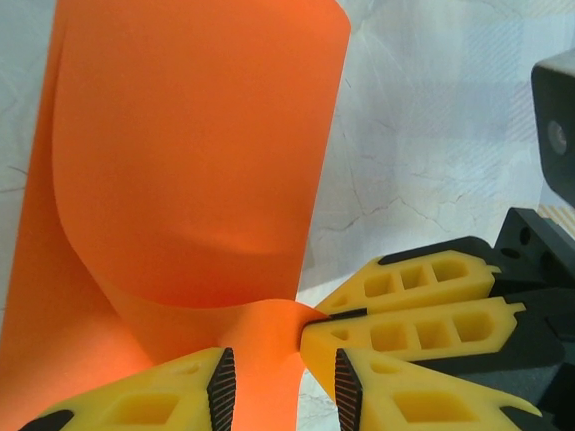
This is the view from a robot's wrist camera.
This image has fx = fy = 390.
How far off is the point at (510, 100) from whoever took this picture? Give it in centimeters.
33.4 cm from the camera.
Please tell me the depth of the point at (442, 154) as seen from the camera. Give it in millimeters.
I'd say 246 mm.
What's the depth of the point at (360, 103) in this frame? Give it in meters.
It's roughly 0.169 m from the lens.
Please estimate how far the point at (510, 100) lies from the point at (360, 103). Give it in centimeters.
About 23.3 cm.
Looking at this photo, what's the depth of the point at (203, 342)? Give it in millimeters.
The camera is 120 mm from the point at (203, 342).
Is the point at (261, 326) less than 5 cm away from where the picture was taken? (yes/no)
no
